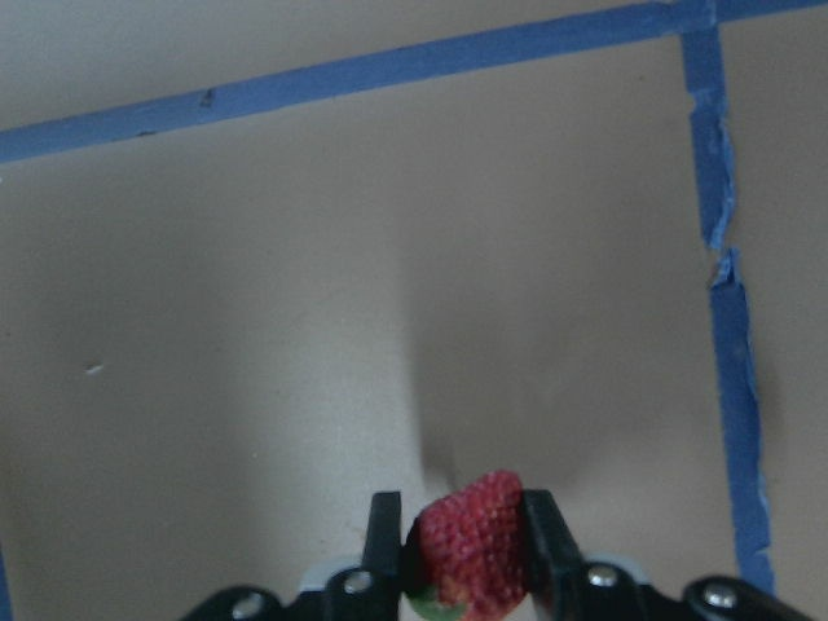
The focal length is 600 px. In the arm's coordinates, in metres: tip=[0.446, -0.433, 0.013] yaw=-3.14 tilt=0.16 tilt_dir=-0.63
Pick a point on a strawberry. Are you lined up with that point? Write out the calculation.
Strawberry: pixel (472, 546)
Spot straight below the gripper: (461, 529)
Gap right in the picture ~ 0.004 m
Gap up in the picture ~ 0.006 m (measured in the arm's xy plane; from this camera angle, the point appears below the landing spot)
Picture right, in the arm's axes = (cos(yaw), sin(yaw)) = (cos(-3.14), sin(-3.14)) = (-1.000, -0.002)
Picture up, in the arm's axes = (-sin(yaw), cos(yaw)) = (0.002, -1.000)
Move = gap right * picture right + gap up * picture up = 0.004 * (-1.000, -0.002) + 0.006 * (0.002, -1.000) = (-0.004, -0.006) m
Goal = tip + move = (0.446, -0.433) + (-0.004, -0.006) = (0.442, -0.439) m
Length of the move = sqrt((-0.004)**2 + (-0.006)**2) = 0.007 m
Lined up (within 0.02 m)? 0.007 < 0.02, so yes
